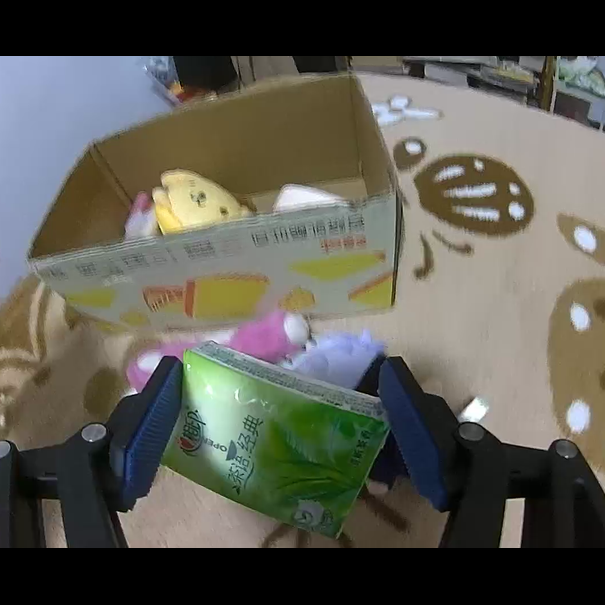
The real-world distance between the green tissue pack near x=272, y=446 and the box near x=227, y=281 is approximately 4.8 inches.
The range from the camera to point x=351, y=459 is 4.0 inches.
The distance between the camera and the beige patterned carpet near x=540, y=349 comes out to 8.1 inches.
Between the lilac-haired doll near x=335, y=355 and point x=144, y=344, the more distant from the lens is point x=144, y=344.
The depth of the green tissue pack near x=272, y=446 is 4.2 inches.
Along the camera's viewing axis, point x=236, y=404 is 4.3 inches out.
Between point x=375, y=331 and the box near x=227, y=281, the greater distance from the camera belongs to point x=375, y=331.
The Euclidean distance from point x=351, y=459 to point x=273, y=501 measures 1.2 inches.
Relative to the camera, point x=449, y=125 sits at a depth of 14.0 inches.
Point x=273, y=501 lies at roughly 4.2 inches from the camera.
